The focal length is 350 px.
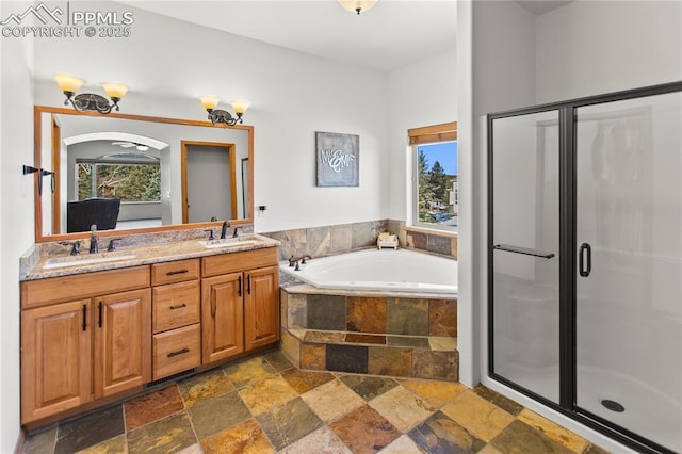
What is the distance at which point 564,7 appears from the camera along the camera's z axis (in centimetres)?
266

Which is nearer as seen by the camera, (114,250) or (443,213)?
(114,250)

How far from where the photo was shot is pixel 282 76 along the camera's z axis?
3604 millimetres

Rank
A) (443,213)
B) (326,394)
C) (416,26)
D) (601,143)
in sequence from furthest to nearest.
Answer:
(443,213), (416,26), (326,394), (601,143)

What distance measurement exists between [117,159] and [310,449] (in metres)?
2.50

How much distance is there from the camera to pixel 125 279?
228 cm

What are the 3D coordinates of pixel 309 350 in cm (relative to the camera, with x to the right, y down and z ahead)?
(-24, 93, 266)

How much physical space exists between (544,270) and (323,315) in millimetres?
1597

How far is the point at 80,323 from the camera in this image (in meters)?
2.12

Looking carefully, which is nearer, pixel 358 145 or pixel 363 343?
pixel 363 343

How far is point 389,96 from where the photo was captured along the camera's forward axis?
4441 millimetres

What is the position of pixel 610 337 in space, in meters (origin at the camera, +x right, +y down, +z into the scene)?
(1.58, 0.65, 2.06)

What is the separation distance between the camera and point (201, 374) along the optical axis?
104 inches

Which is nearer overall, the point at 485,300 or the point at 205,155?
the point at 485,300

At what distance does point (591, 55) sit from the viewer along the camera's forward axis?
8.39 ft

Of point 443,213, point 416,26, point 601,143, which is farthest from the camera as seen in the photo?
point 443,213

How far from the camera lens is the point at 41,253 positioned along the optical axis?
240cm

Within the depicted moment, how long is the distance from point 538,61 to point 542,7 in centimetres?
37

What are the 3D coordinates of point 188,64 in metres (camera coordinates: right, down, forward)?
(-1.33, -1.41, 3.05)

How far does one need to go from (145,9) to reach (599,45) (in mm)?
3443

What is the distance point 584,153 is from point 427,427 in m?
1.81

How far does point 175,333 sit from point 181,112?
1.84 m

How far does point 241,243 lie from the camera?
2945 mm
